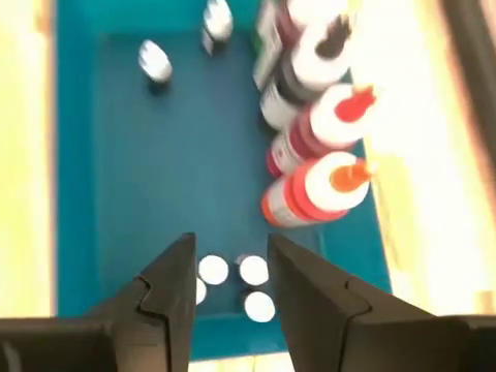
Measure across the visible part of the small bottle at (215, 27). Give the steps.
True size ≈ 2.2 cm
Edges: (204, 27), (233, 27)
Size in pixels = 233 - 204 = 29 px
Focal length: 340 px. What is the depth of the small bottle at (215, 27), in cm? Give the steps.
Depth = focal length * true size / size in pixels = 340 * 2.2 / 29 = 25.8 cm
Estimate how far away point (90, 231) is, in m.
0.24
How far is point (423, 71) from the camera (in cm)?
28.7
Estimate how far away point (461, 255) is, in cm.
25.9
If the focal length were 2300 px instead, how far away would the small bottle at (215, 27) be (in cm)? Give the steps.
Depth = focal length * true size / size in pixels = 2300 * 2.2 / 29 = 174.5 cm
